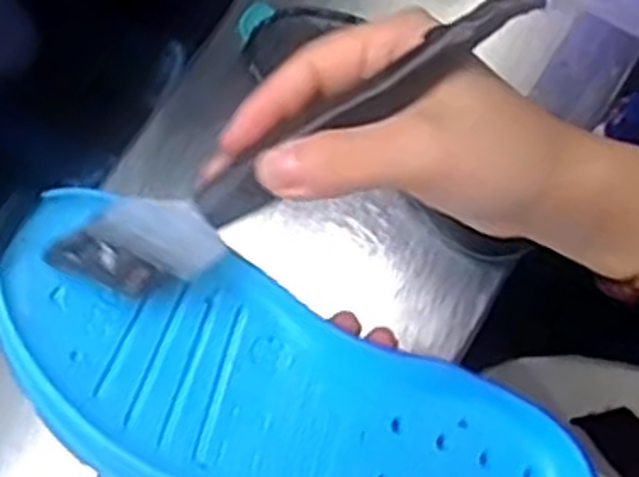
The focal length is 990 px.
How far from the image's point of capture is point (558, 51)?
64.2 cm

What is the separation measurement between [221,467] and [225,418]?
0.68 inches

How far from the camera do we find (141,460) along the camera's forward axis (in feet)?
1.051

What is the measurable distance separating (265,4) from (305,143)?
1.047 feet

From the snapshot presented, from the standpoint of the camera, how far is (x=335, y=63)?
12.53 inches

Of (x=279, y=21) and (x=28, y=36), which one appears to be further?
(x=28, y=36)

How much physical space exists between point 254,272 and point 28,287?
0.260ft

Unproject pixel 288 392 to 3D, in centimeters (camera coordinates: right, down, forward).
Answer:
(-1.1, 5.5, 35.6)

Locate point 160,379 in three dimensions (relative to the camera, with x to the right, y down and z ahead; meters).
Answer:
(-0.054, 0.048, 0.340)

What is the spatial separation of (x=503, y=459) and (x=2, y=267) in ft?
0.641

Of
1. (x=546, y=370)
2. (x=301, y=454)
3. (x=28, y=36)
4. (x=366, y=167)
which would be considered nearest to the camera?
(x=366, y=167)

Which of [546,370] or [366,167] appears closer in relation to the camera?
[366,167]

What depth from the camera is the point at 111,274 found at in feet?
1.074

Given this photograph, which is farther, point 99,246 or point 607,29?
point 607,29

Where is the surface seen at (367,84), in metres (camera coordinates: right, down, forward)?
(0.016, -0.050, 0.321)

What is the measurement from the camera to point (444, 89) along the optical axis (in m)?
0.313

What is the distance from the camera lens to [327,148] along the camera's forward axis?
0.308 metres

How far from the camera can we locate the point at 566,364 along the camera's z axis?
0.587 meters

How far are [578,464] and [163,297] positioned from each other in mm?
163

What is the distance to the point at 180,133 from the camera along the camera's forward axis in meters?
0.627

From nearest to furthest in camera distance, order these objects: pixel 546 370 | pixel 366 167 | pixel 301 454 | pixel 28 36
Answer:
pixel 366 167, pixel 301 454, pixel 546 370, pixel 28 36

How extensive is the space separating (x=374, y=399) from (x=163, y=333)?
8.1 cm

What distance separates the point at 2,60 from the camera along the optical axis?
2.187ft
